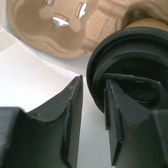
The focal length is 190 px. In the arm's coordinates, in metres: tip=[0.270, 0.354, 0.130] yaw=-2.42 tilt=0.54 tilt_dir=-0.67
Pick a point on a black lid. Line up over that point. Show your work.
Black lid: pixel (144, 64)
Going straight down, the gripper lands at: (93, 81)
Error right in the image ≈ 0.038 m
Error up in the image ≈ 0.017 m
Image right, in the arm's axes = (cos(yaw), sin(yaw)) = (cos(-2.42), sin(-2.42)) = (-0.751, -0.661)
Image up, in the arm's axes = (-sin(yaw), cos(yaw)) = (0.661, -0.751)
Move = error right * image right + error up * image up = 0.038 * (-0.751, -0.661) + 0.017 * (0.661, -0.751) = (-0.017, -0.038) m
Target = tip + move = (0.270, 0.354) + (-0.017, -0.038) = (0.253, 0.316) m
Length of the move = sqrt((-0.017)^2 + (-0.038)^2) = 0.042 m
Lined up already (within 0.02 m)? 0.042 >= 0.02, so no
